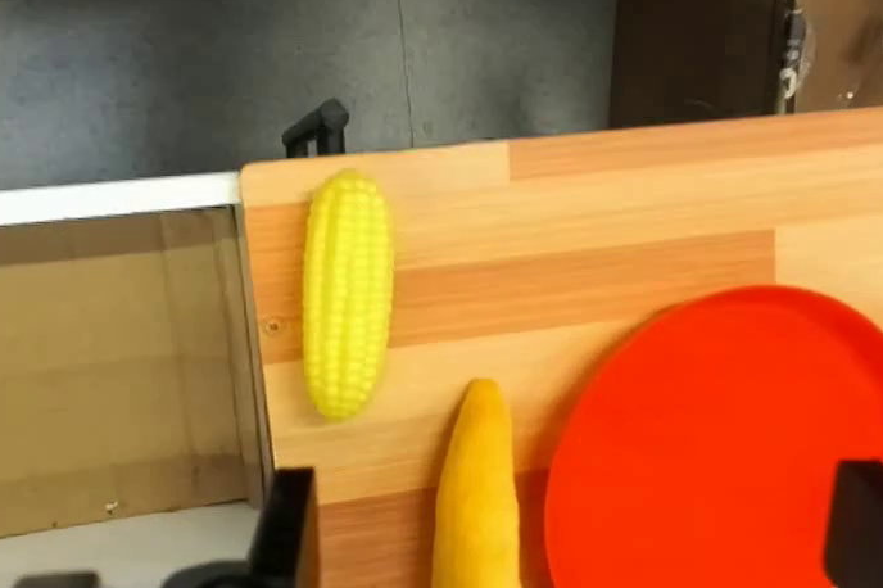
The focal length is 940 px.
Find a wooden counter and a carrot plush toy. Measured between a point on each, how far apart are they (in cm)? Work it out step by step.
Wooden counter: at (576, 233), depth: about 38.1 cm
Carrot plush toy: at (476, 516), depth: about 36.7 cm
Difference across the image: about 12.1 cm
Depth difference = 38.1 - 36.7 = 1.4 cm
Total distance = sqrt(difference across the image^2 + depth difference^2) = sqrt(12.1^2 + 1.4^2) = 12.2 cm
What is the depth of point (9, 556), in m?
0.431
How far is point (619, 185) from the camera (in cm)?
38.1
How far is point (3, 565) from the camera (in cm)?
42.1
